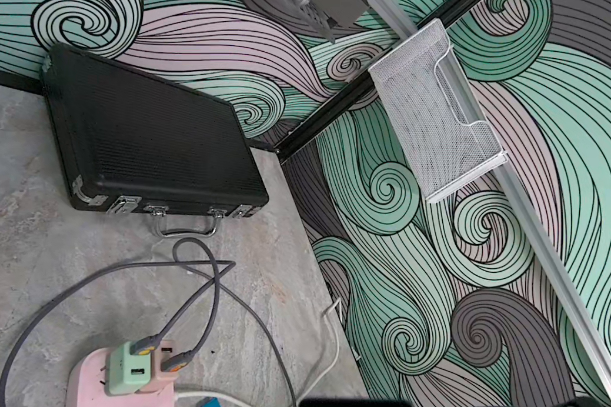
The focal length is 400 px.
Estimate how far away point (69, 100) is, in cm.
48.6
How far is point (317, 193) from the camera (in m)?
0.93
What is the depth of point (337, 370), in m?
0.73
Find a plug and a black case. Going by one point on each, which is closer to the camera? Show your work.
Plug: at (127, 369), depth: about 38.1 cm
Black case: at (154, 150), depth: about 54.4 cm
Comparison: 38.1 < 54.4
Closer: plug
